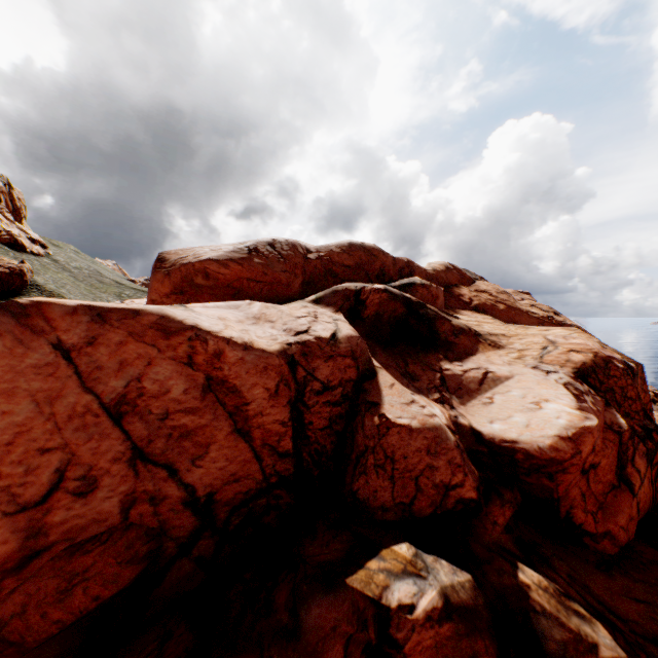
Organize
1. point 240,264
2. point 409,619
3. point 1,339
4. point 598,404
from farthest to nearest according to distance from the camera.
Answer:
point 240,264 → point 598,404 → point 1,339 → point 409,619

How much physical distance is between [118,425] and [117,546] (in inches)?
154

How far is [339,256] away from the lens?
26.4m

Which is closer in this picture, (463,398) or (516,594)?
(516,594)

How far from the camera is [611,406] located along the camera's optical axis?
16734 millimetres

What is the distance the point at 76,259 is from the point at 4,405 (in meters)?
78.8

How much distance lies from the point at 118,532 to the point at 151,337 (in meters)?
6.85

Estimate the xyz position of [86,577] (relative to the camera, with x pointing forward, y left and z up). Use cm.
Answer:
(1020, 750, -769)

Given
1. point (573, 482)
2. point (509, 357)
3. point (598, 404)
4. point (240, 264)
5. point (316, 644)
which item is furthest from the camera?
point (240, 264)

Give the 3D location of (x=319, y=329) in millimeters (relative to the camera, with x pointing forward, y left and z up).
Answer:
(17359, 515, -27)

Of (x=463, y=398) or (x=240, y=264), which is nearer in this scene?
(x=463, y=398)

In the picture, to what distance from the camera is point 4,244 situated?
182ft

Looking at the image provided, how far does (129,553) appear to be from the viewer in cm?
1103

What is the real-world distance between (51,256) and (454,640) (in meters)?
84.8

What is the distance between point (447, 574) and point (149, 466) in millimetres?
10809

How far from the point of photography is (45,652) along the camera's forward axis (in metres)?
9.59

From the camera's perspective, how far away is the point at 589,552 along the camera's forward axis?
13594 millimetres

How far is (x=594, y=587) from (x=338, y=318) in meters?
15.7

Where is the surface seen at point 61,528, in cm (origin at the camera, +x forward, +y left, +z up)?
(1038, 845, -631)

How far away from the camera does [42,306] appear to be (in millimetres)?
11406

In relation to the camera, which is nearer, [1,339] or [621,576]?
[1,339]

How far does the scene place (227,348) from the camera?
1336 cm

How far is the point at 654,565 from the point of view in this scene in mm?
13258
